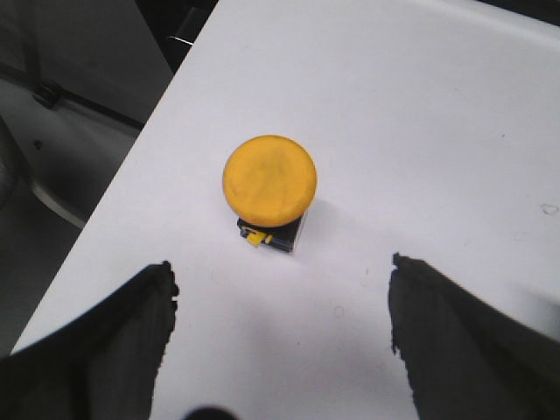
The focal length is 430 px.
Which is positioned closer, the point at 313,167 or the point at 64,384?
the point at 64,384

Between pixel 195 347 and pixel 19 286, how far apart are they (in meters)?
0.949

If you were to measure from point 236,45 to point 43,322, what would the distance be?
19.8cm

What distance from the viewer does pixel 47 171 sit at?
1080 millimetres

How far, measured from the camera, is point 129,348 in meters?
0.088

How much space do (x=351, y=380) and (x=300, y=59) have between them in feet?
0.620

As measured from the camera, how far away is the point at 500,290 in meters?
0.224

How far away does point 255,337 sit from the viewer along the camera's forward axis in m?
0.224

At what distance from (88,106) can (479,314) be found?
1.182 meters

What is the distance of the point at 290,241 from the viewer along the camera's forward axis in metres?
0.208

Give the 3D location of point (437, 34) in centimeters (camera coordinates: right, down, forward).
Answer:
(10.0, -9.9, 27.4)

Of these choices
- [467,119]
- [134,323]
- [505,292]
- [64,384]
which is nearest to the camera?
[64,384]

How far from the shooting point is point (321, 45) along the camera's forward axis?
276mm

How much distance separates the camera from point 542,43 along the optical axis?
26.7 cm

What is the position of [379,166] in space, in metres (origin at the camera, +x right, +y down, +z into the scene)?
(0.057, -0.014, 0.249)

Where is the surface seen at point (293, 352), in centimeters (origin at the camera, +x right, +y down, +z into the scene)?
(0.7, 8.3, 22.1)

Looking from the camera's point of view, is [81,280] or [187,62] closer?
[81,280]

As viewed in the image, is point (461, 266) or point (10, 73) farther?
point (10, 73)

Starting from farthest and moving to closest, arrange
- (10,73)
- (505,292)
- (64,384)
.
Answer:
(10,73), (505,292), (64,384)

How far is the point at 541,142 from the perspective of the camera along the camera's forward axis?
0.247 metres

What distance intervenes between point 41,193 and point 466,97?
65.1cm

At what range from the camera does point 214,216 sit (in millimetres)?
245

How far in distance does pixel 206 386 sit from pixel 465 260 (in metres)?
0.150
